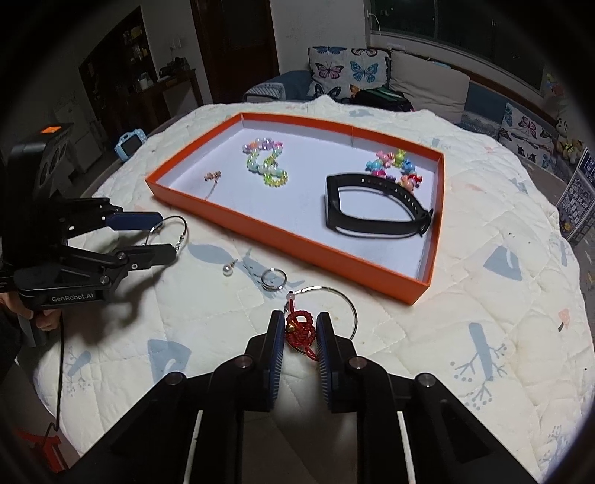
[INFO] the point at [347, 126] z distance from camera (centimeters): 24.8
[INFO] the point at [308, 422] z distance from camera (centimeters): 10.3
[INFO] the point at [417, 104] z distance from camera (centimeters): 119.4
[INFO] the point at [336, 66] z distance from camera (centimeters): 121.5
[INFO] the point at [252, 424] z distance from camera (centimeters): 10.4
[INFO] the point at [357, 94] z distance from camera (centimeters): 119.0
